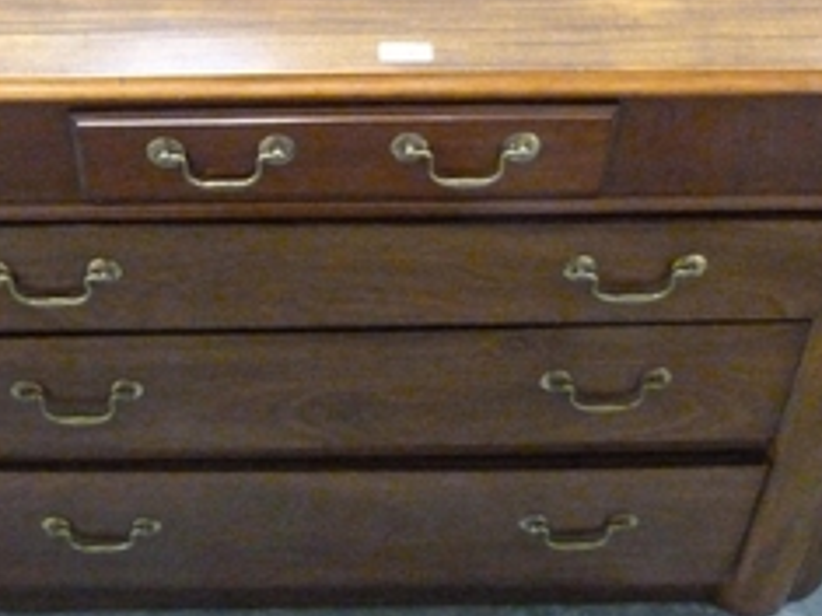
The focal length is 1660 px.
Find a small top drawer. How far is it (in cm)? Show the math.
Location: (341, 155)
Endpoints: (82, 155), (606, 155)
Span in pixels = 606 - 82 = 524 px
Real span: about 43.1 cm
Distance = focal length * real span / span in pixels = 1660 * 43.1 / 524 = 136.5 cm
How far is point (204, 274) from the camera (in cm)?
147.5
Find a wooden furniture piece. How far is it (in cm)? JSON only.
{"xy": [334, 180], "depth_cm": 138.3}
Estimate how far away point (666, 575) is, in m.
1.814
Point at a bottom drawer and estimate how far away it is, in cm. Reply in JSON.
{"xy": [341, 537], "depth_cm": 175.0}
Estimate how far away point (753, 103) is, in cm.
133.8
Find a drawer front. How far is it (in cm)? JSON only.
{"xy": [337, 274], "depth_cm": 147.6}
